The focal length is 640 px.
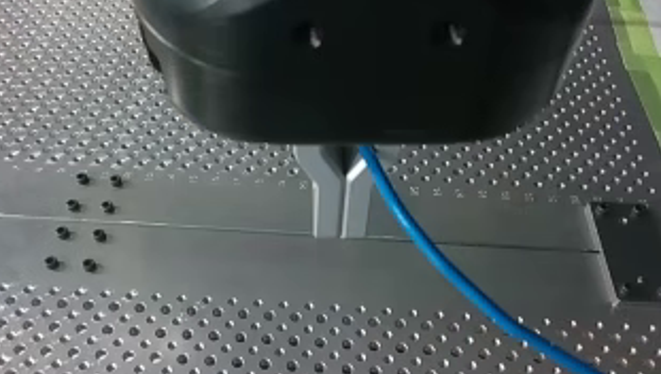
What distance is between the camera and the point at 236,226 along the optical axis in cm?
54.5

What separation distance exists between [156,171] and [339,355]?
240 millimetres

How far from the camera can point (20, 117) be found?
0.612 metres

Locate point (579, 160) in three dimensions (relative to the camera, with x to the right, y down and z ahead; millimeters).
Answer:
(230, -24, 619)

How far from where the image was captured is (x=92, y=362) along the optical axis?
0.457 m

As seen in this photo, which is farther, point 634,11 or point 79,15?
point 634,11

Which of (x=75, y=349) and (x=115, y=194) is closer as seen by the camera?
(x=75, y=349)

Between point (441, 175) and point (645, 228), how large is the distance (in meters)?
0.174

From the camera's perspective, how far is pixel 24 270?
502 mm

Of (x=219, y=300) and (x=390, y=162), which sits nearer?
(x=219, y=300)

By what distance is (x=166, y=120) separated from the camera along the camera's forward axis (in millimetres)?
623

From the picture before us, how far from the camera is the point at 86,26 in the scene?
0.710 meters

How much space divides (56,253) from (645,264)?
1.570 ft

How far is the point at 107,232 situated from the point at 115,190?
47mm

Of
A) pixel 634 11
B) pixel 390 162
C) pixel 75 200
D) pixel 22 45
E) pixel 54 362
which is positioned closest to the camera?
pixel 54 362

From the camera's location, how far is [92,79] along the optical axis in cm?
65.5

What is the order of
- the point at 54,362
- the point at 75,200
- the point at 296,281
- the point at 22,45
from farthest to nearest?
1. the point at 22,45
2. the point at 75,200
3. the point at 296,281
4. the point at 54,362

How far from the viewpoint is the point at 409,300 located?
50.8cm

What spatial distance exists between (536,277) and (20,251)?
419mm

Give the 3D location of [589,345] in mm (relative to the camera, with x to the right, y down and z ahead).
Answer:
(192, 118, 494)

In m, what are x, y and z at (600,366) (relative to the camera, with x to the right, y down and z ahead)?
(0.196, 0.131, 0.483)

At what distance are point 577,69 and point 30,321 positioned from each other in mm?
584

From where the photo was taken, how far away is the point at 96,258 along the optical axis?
51.4 centimetres
